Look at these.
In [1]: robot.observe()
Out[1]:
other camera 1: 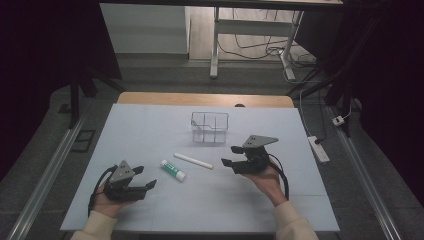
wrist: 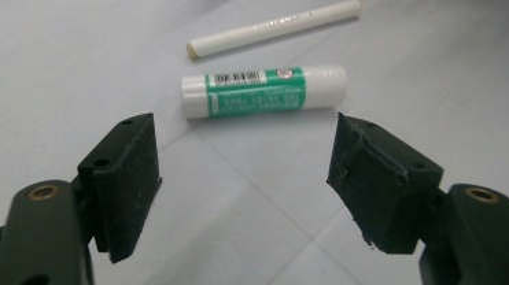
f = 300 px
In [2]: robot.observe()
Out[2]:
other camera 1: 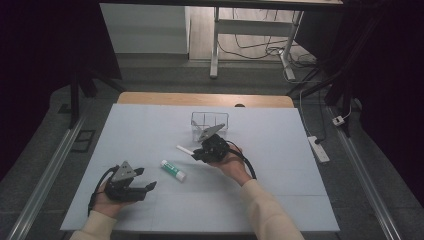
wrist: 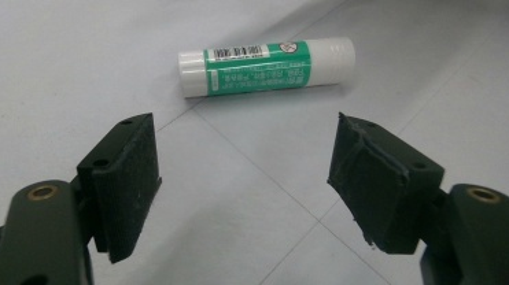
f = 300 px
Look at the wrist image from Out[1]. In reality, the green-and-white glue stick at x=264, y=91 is 2.3 centimetres wide.
